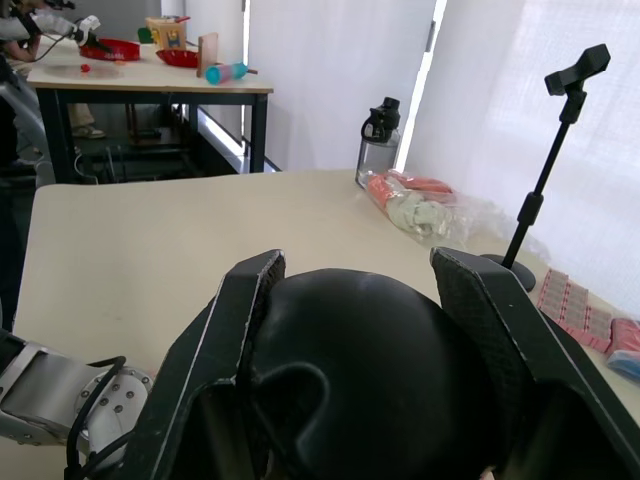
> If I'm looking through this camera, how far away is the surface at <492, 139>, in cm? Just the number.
86.5
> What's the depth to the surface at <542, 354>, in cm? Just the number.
5.9
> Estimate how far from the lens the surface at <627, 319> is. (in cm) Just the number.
58.1
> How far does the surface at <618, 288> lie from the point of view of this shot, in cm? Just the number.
66.4
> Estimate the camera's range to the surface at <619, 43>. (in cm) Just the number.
64.7
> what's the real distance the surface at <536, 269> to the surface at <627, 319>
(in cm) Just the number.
15.9
